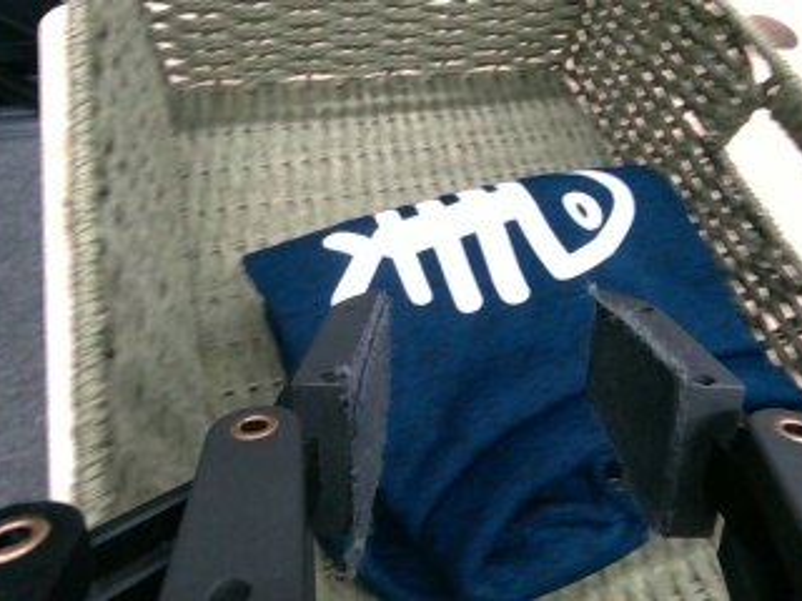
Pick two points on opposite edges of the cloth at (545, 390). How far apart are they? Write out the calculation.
True size ≈ 15.5 cm
Endpoints: (472, 191), (609, 562)
Size in pixels = √((609 − 472)² + (562 − 191)²) = 395 px
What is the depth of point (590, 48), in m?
0.34
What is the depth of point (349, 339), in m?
0.09
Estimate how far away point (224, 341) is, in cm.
24.4
